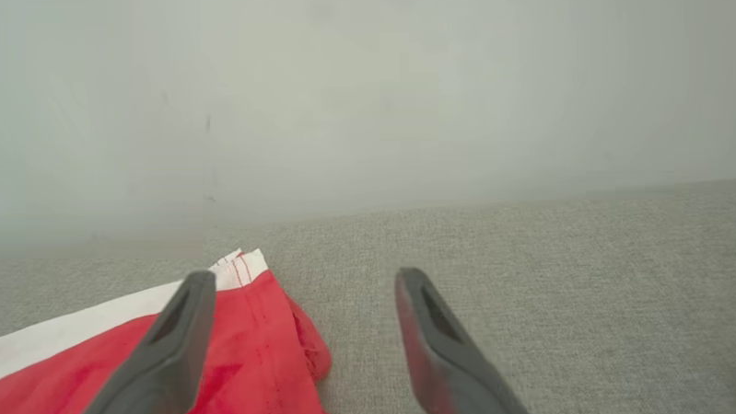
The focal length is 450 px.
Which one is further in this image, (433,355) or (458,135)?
(458,135)

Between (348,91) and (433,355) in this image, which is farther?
(348,91)

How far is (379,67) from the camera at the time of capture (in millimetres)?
408

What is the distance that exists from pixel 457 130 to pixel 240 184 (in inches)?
9.00

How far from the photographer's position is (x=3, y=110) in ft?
1.398

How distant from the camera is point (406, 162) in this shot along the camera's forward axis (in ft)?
1.527

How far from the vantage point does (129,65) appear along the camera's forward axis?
402 mm

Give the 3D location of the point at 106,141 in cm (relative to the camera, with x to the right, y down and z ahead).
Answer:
(-27.1, -6.9, 44.8)

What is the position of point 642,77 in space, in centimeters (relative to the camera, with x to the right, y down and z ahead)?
(23.4, -11.1, 41.8)

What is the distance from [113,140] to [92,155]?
1.35 inches

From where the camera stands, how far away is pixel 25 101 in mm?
420

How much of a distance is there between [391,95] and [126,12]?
24.1cm

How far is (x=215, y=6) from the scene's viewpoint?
374 mm

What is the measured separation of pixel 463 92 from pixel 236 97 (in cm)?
20.8

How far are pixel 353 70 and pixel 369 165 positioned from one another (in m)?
0.099

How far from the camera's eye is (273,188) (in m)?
0.484

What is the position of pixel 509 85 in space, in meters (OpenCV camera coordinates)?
(0.123, -0.107, 0.420)

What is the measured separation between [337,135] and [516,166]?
7.10 inches

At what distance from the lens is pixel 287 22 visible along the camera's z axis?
0.384 m

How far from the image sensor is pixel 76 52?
39.4 centimetres
